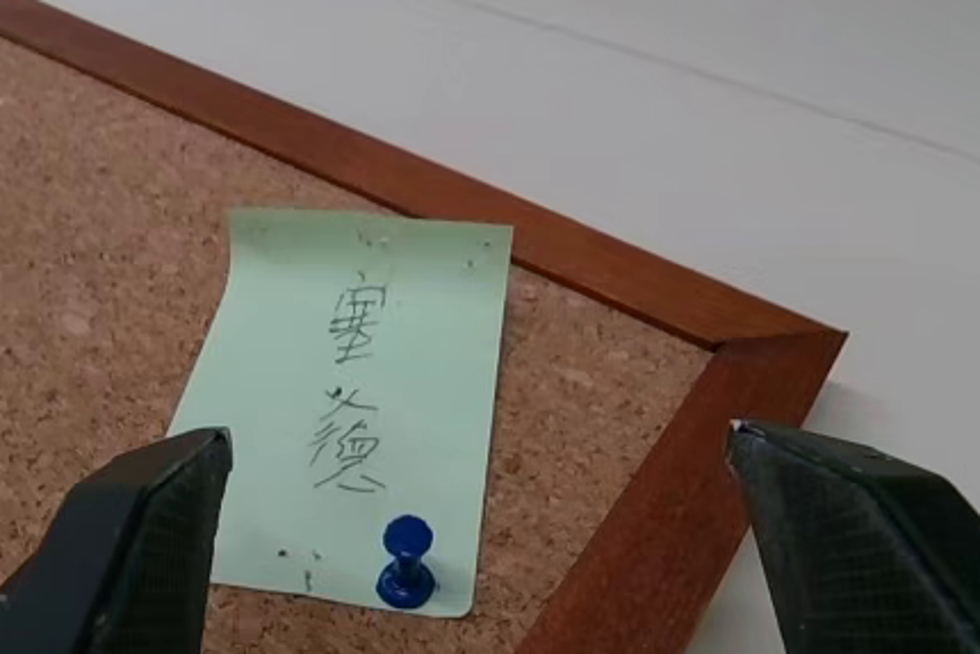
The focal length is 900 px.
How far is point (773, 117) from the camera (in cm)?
24.0
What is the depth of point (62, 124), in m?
0.208
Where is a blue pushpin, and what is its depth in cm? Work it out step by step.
Position in the image: (406, 584)
Edges: (405, 516), (405, 607)
Size in pixels = 607 - 516 = 91 px
Real size: about 1.3 cm
Distance from the camera = focal length * real size / size in pixels = 900 * 1.3 / 91 = 12.9 cm
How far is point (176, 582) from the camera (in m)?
0.083
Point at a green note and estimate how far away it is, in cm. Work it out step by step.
Position in the image: (349, 356)
Edges: (184, 390), (490, 423)
Size in pixels = sqrt((490 - 184)^2 + (423 - 390)^2) = 308 px
Real size: about 5.1 cm
Distance from the camera = focal length * real size / size in pixels = 900 * 5.1 / 308 = 14.9 cm
